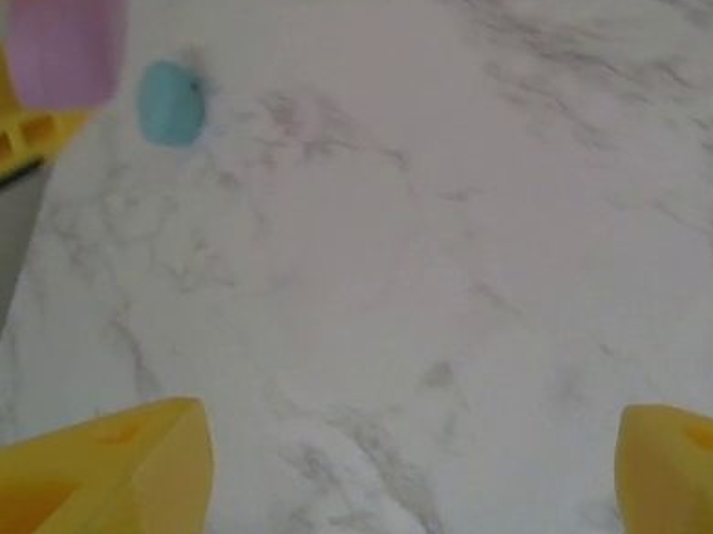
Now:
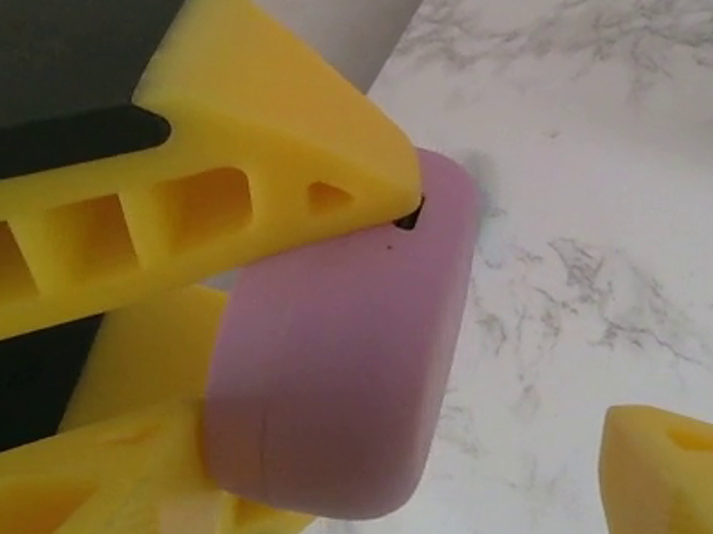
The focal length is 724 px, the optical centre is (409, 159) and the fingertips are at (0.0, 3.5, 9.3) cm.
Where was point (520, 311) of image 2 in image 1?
[245, 161]
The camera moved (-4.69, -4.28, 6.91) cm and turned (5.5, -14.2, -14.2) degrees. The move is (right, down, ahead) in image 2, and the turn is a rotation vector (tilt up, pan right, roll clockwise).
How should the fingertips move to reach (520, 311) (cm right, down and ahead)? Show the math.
Same point in image 1: (245, 161)
Lens distortion: small
Without the rotation = (245, 161) rotated by (-5.5, 14.2, 14.2) degrees = (421, 212)
Disparity in x = 421 - 520 = -99 px
Pixels from centre = 421 - 409 = 12 px
Depth = (focal length * move right - pixels from centre * move ahead) / disparity = (724 * (-4.69) - 12 * 6.91) / (-99) = (-3395.56 - 82.92) / (-99) = -3478.48 / (-99) = 35.1 cm
Right of the camera = (x - centre x) * depth / focal length = (520 - 409) * 35.1 / 724 = 5.4 cm
Down from the camera = (y - centre y) * depth / focal length = (311 - 159) * 35.1 / 724 = 7.4 cm
From the fingertips = (right, down, depth) - fingertips = (5.4, 7.4, 35.1) - (0.0, 3.5, 9.3) = (5.4, 3.9, 25.8) cm
Would closing now pinch that exact spot? no
